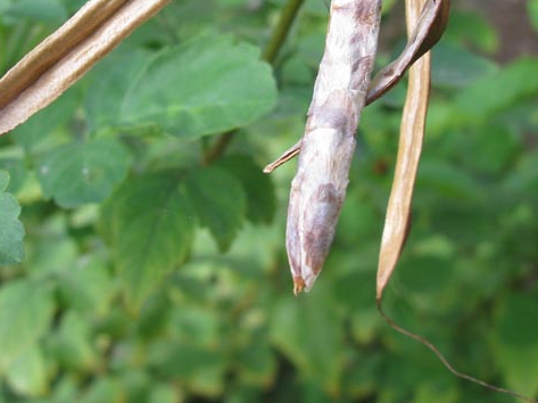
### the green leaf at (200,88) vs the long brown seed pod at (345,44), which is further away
green leaf

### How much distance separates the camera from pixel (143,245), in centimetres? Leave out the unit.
31.9

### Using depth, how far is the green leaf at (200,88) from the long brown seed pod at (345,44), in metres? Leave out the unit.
0.086

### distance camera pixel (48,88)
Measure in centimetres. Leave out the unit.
22.5

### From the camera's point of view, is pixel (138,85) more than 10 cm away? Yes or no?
yes

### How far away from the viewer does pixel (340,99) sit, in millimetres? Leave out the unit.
217

